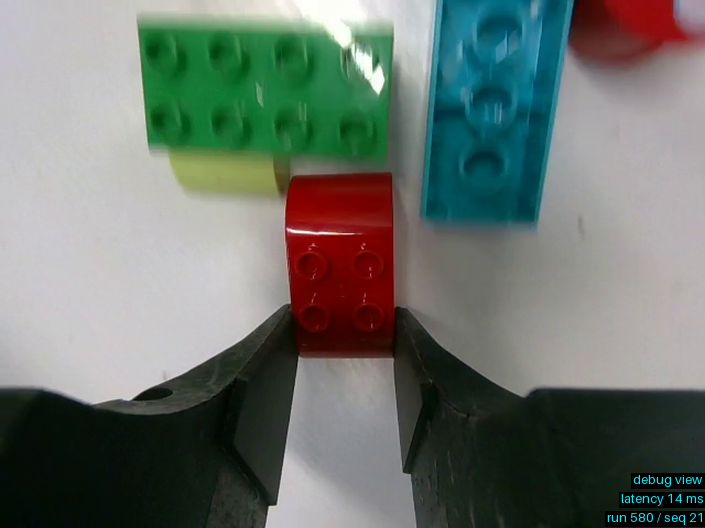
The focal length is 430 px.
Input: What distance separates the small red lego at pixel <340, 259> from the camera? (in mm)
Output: 125 mm
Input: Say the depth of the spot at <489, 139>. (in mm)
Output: 111 mm
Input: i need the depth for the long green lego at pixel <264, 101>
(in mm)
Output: 105 mm
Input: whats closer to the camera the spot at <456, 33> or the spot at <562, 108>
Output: the spot at <456, 33>
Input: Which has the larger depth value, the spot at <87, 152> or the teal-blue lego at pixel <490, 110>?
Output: the spot at <87, 152>
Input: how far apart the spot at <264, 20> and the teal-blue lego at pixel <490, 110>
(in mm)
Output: 71 mm
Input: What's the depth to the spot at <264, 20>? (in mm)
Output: 126 mm
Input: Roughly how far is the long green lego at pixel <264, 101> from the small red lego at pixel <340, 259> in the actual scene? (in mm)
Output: 47 mm
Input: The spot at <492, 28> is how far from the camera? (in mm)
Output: 103 mm
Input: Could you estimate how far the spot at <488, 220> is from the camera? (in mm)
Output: 117 mm
